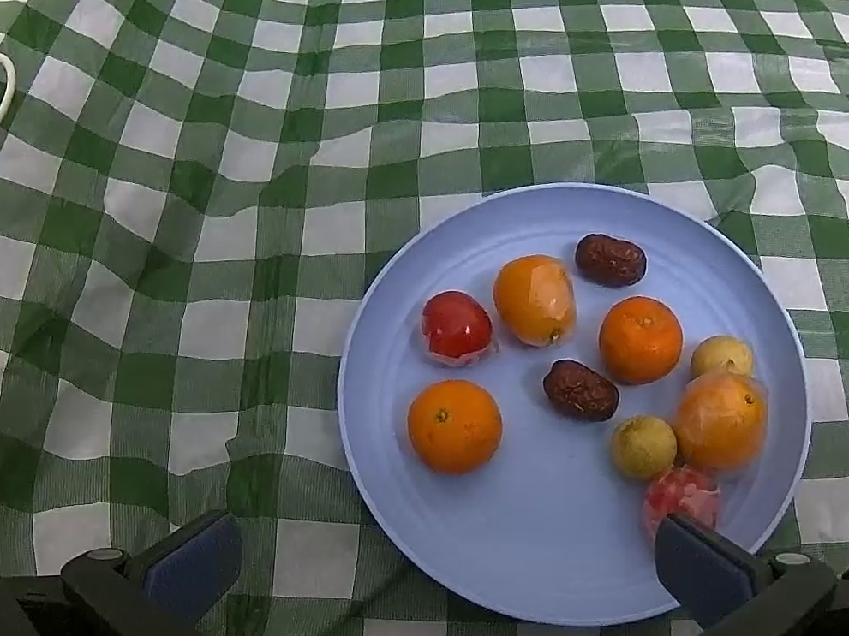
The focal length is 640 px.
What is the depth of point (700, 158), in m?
0.33
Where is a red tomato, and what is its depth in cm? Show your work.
Position in the image: (455, 323)
Opposite edges: (457, 291), (457, 364)
Size in pixels = 364 − 291 = 73 px
Real size ≈ 3.2 cm
Depth = focal length × real size / size in pixels = 640 × 3.2 / 73 = 28.1 cm
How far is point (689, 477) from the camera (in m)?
0.23
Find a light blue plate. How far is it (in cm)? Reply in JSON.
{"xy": [539, 588], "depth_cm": 23.5}
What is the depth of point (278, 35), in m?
0.39
